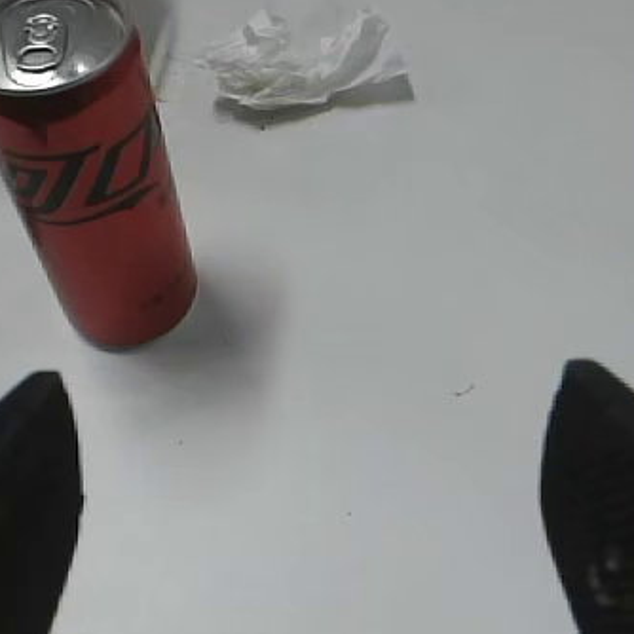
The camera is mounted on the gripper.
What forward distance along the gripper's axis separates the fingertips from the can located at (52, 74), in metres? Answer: 0.176 m
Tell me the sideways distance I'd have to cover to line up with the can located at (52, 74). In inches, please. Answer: 3.0 in left
